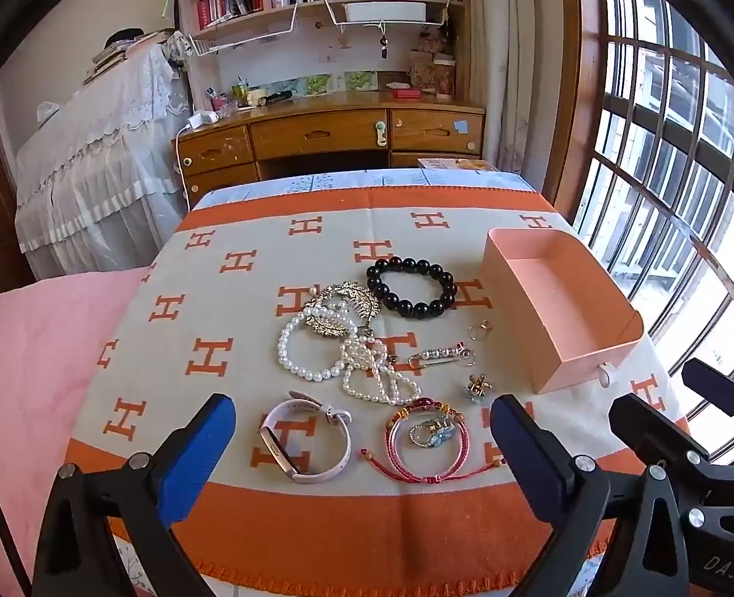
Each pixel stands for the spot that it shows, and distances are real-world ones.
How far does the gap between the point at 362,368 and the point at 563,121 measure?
0.92m

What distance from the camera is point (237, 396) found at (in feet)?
0.76

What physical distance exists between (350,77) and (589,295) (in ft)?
4.80

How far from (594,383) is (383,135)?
987 millimetres

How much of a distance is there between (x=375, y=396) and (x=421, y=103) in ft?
3.26

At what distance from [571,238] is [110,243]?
1.70 meters

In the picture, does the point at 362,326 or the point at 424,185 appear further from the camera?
the point at 424,185

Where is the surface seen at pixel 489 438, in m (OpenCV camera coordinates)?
(0.093, 0.104, 0.197)

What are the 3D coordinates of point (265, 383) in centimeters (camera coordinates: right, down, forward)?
(-8.6, 7.2, 24.1)

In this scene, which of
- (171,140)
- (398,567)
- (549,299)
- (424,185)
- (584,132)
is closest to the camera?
(398,567)

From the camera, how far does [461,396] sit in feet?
0.74

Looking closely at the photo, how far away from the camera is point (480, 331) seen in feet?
0.89

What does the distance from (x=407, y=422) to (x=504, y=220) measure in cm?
33.7

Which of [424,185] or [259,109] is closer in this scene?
[424,185]

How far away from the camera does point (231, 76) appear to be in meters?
1.12

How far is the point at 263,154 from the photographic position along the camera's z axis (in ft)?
3.26

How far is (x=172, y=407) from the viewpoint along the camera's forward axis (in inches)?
8.72

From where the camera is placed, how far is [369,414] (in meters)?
0.22

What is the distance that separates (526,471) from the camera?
0.08 meters

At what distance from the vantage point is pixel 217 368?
252mm

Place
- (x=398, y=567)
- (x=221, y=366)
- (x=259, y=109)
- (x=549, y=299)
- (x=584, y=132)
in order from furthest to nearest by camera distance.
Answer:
1. (x=259, y=109)
2. (x=584, y=132)
3. (x=549, y=299)
4. (x=221, y=366)
5. (x=398, y=567)

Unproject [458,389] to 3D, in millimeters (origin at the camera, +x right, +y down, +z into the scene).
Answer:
(74, 72, 229)
